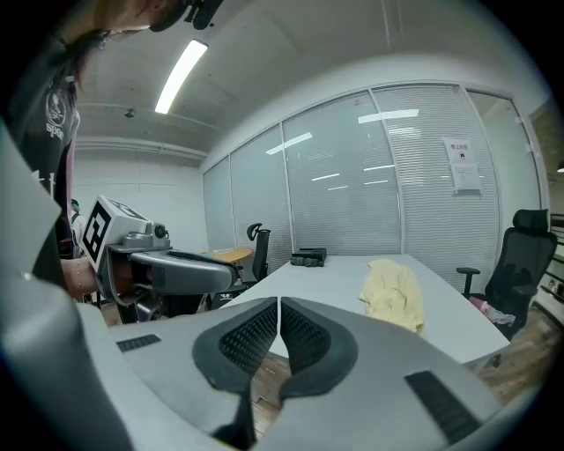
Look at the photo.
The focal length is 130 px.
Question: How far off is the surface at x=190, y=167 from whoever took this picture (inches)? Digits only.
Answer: 95.3

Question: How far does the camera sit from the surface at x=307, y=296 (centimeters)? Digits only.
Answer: 55.5

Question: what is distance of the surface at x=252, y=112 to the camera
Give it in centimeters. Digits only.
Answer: 164.4

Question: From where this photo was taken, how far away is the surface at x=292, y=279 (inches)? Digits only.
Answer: 29.5

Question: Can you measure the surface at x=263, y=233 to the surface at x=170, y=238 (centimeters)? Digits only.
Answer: 215.2

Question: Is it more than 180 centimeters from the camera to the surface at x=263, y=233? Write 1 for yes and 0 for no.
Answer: 0

